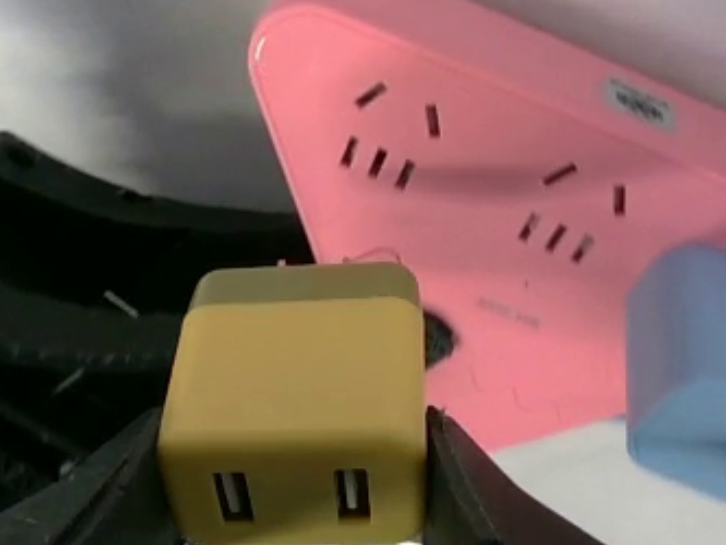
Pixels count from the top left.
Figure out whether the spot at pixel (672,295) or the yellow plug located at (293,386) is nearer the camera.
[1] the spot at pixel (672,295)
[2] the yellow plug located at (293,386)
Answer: [2] the yellow plug located at (293,386)
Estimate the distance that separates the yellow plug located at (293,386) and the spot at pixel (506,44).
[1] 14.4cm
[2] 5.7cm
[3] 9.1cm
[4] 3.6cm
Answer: [3] 9.1cm
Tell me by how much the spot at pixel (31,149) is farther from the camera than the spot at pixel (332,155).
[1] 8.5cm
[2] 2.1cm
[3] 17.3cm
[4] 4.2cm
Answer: [4] 4.2cm
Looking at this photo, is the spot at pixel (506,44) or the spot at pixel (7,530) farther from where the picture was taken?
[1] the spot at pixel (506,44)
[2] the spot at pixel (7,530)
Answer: [1] the spot at pixel (506,44)
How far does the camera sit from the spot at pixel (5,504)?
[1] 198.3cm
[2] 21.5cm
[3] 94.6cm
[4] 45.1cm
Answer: [2] 21.5cm
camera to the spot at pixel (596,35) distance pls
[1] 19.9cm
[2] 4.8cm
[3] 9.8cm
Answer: [1] 19.9cm
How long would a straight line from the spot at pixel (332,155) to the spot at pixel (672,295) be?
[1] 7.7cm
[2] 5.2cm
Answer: [1] 7.7cm
